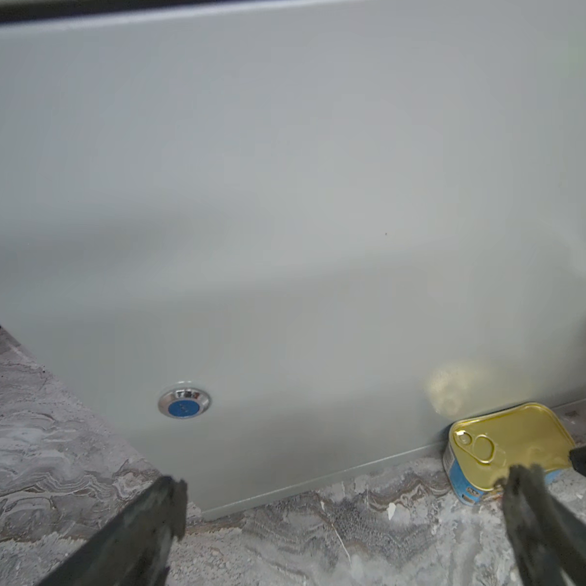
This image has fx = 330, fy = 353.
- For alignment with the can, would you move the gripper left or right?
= right
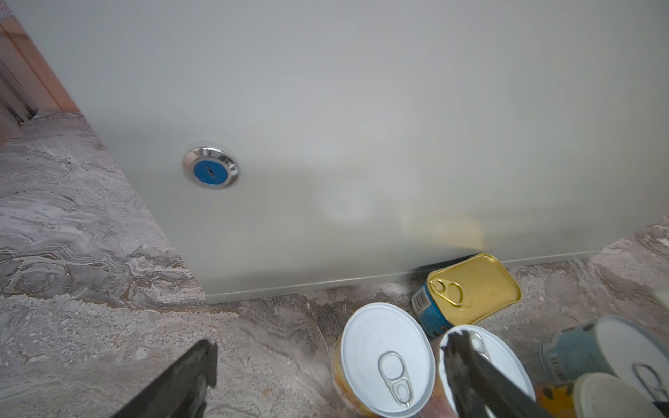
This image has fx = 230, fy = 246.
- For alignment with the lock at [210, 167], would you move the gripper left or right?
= left
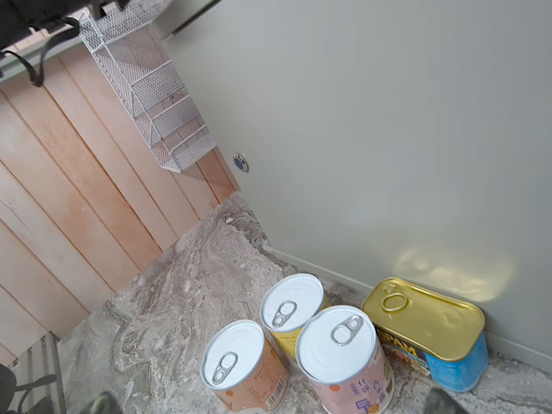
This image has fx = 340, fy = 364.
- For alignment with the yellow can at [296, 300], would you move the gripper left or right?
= right
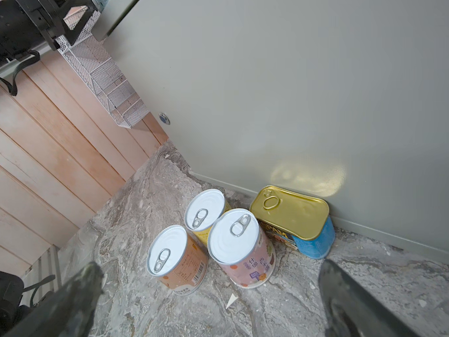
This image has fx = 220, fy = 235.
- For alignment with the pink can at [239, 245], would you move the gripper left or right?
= right
